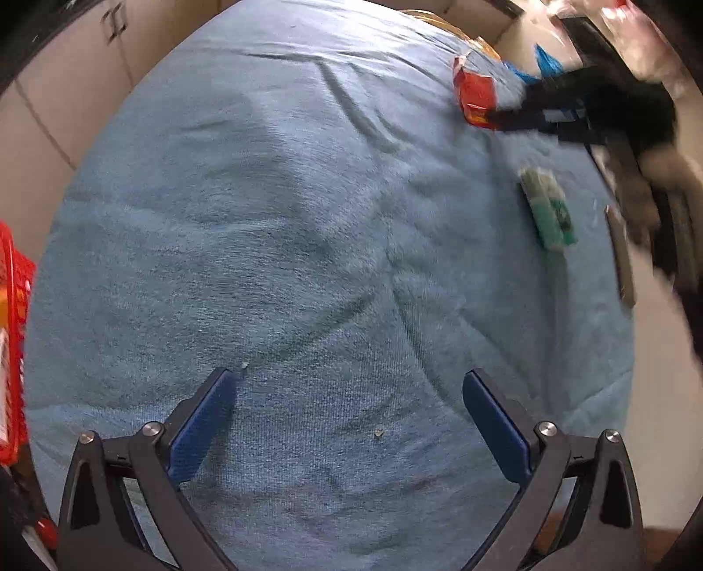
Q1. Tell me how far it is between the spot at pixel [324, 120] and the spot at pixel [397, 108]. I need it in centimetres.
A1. About 6.6 centimetres apart.

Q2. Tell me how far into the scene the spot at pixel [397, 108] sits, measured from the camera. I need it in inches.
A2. It's roughly 6.9 inches from the lens.

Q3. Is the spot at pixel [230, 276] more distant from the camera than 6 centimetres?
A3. Yep.

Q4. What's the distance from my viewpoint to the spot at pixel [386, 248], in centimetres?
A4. That's 14.5 centimetres.

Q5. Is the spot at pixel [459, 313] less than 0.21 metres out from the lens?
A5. Yep.

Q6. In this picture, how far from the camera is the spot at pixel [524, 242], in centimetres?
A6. Around 18.5 centimetres.

